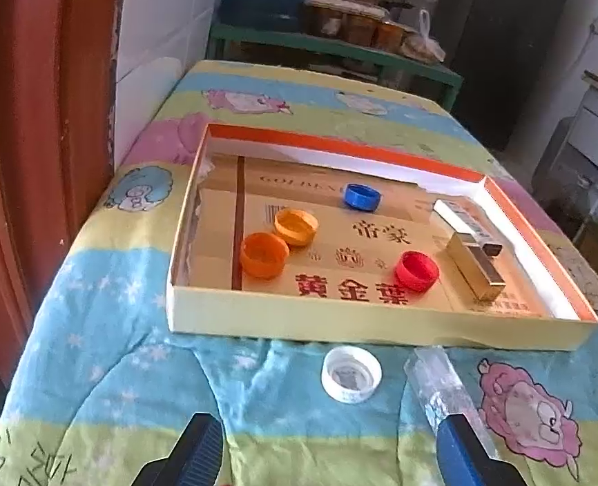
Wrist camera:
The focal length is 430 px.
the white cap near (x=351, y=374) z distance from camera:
22 centimetres
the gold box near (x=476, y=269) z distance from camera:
30 centimetres
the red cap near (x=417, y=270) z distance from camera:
30 centimetres
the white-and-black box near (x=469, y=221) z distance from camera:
37 centimetres
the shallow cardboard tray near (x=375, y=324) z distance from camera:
23 centimetres
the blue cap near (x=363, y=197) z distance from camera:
35 centimetres
